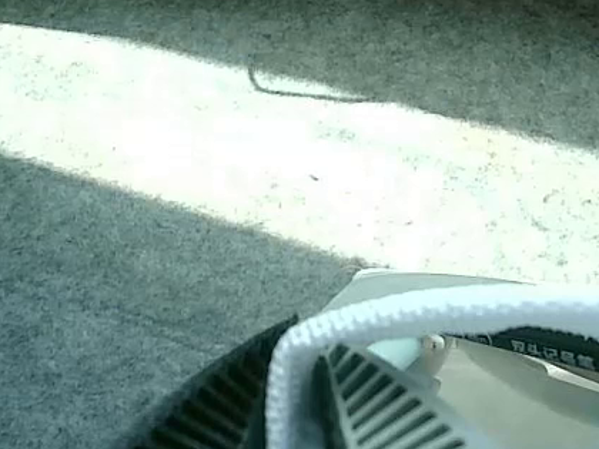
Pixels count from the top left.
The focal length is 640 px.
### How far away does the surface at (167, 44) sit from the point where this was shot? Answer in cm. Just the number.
33.6

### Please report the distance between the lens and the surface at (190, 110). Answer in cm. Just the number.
32.4

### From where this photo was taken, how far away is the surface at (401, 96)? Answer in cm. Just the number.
32.4

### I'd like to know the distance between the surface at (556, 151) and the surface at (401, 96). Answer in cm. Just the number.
8.1

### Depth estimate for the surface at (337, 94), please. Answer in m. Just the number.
0.325

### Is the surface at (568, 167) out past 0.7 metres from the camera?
No

